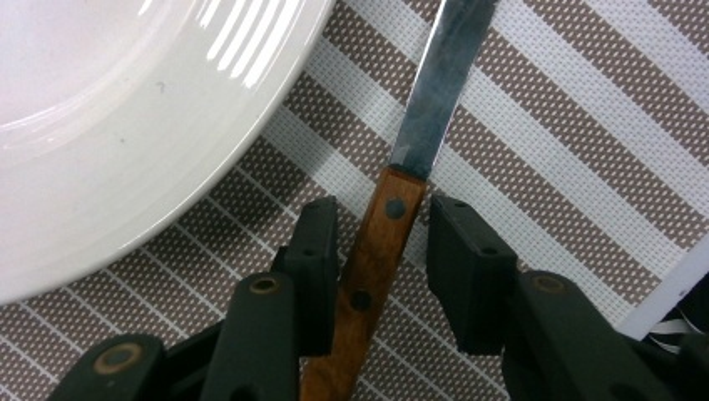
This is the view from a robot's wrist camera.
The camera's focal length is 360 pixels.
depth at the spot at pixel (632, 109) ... 10.8 centimetres
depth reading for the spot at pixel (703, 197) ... 11.1 centimetres
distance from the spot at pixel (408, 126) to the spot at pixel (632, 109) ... 6.8 centimetres
